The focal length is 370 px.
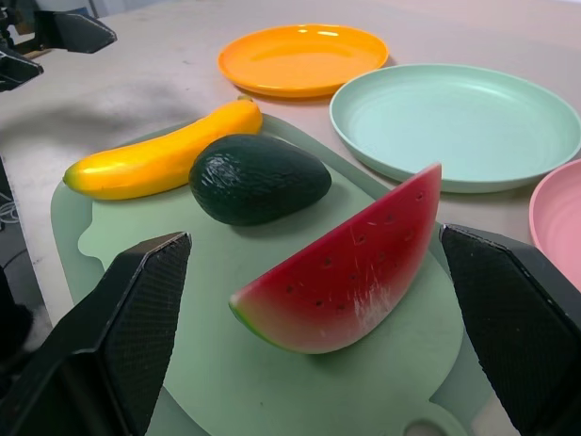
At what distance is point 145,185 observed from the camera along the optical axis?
258 millimetres

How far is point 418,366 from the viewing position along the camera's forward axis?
0.530 feet

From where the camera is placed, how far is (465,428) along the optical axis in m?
0.142

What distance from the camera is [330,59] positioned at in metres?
0.429

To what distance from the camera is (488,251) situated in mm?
79

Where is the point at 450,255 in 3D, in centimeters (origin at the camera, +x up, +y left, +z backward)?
(-1.0, -4.1, -9.6)

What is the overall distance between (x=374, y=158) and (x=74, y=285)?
8.09 inches

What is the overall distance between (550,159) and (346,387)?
20.6 centimetres

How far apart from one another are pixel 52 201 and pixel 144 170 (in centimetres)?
8.8

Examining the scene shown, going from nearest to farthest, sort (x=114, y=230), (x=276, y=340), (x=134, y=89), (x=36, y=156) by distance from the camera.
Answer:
(x=276, y=340)
(x=114, y=230)
(x=36, y=156)
(x=134, y=89)

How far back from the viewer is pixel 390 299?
0.556 feet

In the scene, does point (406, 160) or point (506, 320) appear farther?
point (406, 160)

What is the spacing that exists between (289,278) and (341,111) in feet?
0.729

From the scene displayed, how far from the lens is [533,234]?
0.193 metres

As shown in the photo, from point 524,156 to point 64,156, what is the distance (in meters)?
0.373

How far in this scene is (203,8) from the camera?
673 mm

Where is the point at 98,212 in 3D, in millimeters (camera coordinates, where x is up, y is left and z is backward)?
(4, 138, -261)

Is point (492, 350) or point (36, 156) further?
point (36, 156)

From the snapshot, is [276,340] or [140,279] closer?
[140,279]

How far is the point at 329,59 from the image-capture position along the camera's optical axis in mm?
429

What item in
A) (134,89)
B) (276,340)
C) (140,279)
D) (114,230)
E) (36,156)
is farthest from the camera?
(134,89)

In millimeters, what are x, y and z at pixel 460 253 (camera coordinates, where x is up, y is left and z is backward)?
(-9, -41, -91)

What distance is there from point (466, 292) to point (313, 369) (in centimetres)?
9.7
